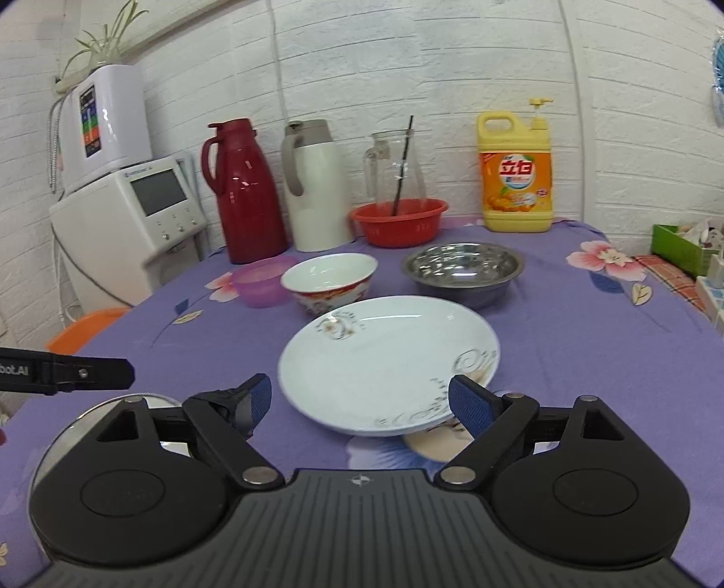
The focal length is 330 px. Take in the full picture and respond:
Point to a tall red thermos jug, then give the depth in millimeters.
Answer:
(245, 195), 633 millimeters

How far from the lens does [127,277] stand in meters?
0.687

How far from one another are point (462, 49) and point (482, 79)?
3.18 inches

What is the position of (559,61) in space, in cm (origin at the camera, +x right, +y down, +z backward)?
(43.0, -51.1, -51.2)

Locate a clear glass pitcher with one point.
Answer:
(396,168)

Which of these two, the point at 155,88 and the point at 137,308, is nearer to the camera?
the point at 137,308

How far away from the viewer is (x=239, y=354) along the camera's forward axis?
1.145 ft

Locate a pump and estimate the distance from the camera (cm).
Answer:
(516, 172), 55.3 cm

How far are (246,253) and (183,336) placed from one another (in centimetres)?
30.1

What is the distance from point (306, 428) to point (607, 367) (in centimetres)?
26.2

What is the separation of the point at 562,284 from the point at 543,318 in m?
0.097

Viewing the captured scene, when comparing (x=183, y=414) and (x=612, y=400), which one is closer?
(x=183, y=414)

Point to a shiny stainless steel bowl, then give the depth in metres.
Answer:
(464,272), 0.414 metres

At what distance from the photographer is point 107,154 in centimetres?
57.5

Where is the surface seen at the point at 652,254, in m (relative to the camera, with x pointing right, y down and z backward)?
(0.757, -0.105, -0.638)

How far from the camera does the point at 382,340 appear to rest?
32.8cm

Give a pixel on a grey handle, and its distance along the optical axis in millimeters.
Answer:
(289, 163), 546 millimeters

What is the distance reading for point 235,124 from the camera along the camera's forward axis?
1.925 ft

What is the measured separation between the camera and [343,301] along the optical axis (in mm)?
367

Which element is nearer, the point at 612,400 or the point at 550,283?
the point at 612,400

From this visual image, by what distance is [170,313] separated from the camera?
18.77 inches

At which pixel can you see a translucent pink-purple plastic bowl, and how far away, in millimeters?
(263, 283), 422 millimeters

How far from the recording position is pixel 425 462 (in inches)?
7.87
